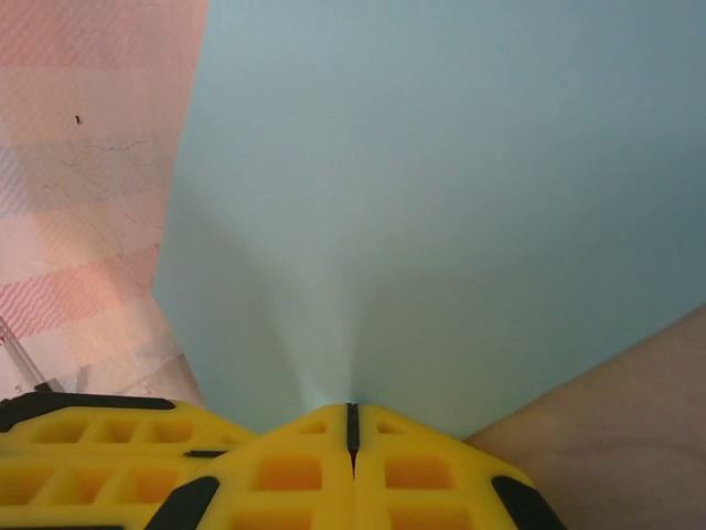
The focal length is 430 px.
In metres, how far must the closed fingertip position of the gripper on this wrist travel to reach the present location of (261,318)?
0.036

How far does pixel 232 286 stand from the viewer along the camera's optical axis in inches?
4.51

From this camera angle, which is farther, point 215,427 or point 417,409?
point 215,427

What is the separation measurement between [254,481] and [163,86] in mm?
95

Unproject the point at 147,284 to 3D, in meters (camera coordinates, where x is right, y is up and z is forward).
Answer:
(-0.073, -0.006, 0.157)

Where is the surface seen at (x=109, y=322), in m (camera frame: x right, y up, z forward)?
(-0.114, -0.027, 0.206)

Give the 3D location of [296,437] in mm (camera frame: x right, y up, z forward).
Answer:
(-9, -30, 75)

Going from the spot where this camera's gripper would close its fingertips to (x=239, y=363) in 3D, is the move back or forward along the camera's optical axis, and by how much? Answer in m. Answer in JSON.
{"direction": "forward", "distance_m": 0.032}

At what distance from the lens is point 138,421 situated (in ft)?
0.355

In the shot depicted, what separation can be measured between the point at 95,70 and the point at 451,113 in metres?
0.124

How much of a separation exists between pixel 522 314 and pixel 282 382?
2.73 inches

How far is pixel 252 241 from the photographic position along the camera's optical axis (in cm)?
10.2

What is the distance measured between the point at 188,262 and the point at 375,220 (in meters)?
0.075

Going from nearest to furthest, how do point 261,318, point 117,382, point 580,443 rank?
point 580,443 → point 261,318 → point 117,382

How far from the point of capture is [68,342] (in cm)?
29.0

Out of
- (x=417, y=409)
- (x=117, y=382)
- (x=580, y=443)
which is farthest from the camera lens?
(x=117, y=382)

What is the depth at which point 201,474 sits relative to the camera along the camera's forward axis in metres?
0.065

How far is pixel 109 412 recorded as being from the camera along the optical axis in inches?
4.32

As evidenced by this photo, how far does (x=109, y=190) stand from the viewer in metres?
0.154

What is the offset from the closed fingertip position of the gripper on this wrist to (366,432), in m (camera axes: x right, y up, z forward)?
(0.002, 0.005, -0.015)

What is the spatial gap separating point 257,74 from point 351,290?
4.6 cm

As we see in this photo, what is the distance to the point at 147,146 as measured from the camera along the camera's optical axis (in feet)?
0.408

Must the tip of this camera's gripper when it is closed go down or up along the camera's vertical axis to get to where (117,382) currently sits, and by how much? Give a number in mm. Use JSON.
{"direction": "down", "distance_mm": 27}

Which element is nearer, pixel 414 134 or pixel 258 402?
pixel 414 134

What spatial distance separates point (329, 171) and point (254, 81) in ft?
0.083

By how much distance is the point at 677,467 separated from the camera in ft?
0.175
